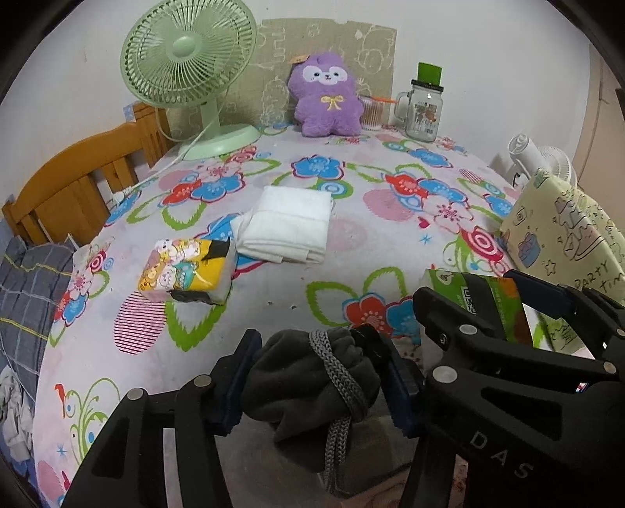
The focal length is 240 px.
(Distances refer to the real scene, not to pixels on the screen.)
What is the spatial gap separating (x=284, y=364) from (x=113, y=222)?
332mm

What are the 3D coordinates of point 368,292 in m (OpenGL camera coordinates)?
(0.039, -0.014, -0.174)

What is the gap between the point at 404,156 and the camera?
1.170 feet

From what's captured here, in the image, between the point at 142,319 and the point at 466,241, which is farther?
the point at 466,241

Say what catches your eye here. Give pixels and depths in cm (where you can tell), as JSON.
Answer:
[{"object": "purple plush toy", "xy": [326, 102], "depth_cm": 37.2}, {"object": "glass jar", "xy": [424, 113]}, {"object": "yellow cartoon tissue pack", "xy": [188, 270], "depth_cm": 15.5}, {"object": "folded white towel", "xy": [289, 223], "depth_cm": 19.0}, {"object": "green fan", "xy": [191, 78]}, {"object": "wooden chair", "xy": [70, 188]}]

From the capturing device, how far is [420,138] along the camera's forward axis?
1.418 ft

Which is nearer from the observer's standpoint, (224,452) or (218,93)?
(224,452)

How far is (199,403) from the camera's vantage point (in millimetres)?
61

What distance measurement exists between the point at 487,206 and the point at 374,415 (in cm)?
31.0

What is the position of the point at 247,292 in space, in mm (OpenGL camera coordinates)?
(-50, -14, -173)

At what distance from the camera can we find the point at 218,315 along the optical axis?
0.160 m

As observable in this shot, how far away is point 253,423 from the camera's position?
0.370ft

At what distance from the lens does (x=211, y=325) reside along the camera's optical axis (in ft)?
0.507

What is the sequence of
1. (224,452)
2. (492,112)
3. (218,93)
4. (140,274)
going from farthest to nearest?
(492,112) → (218,93) → (140,274) → (224,452)

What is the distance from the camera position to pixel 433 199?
26.4 centimetres

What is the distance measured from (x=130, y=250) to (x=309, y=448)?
0.257 metres

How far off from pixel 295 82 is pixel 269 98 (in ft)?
0.357

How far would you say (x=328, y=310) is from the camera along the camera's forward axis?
16.4 cm
